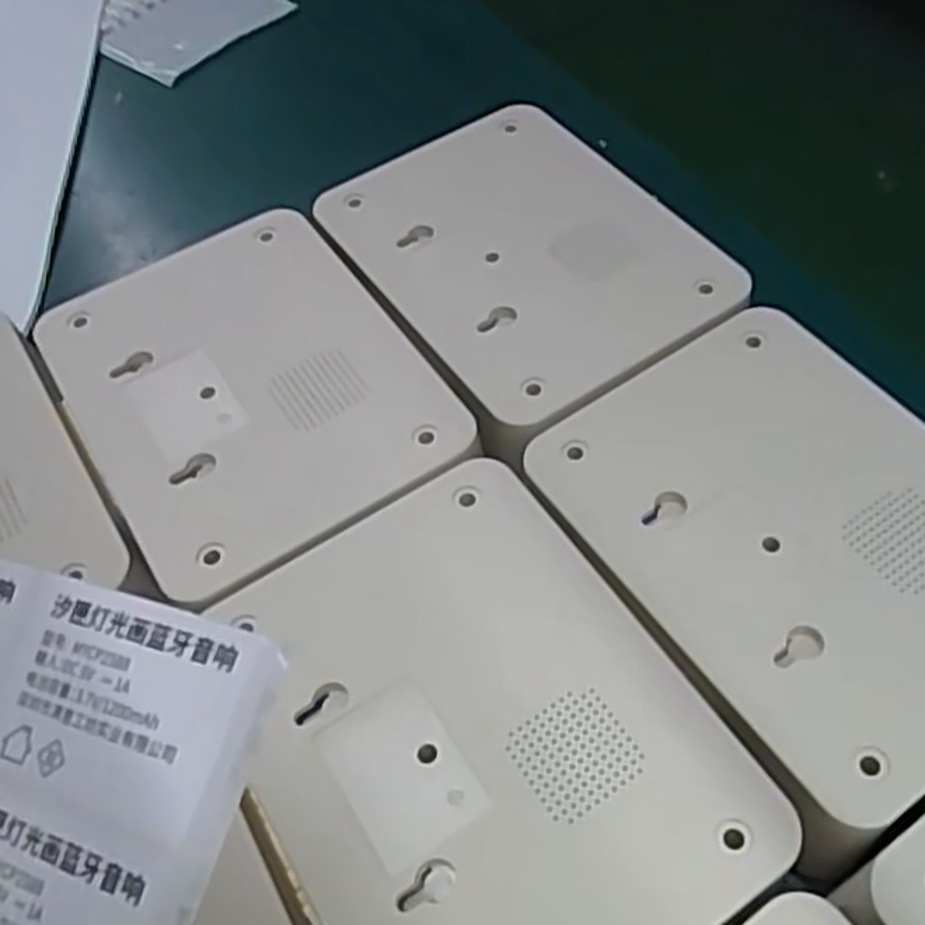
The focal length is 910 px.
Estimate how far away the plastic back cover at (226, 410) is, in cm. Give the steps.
Opposite edges: (95, 475), (388, 313)
Actual span ≈ 10.8 cm
Apparent span = √((388 − 95)² + (475 − 313)²) = 335 px
Distance = focal length × actual span ÷ apparent span = 910 × 10.8 ÷ 335 = 29.3 cm
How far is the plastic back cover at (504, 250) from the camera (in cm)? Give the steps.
Opposite edges: (315, 203), (749, 299)
Actual span ≈ 15.5 cm
Apparent span = √((749 − 315)² + (299 − 203)²) = 444 px
Distance = focal length × actual span ÷ apparent span = 910 × 15.5 ÷ 444 = 31.8 cm
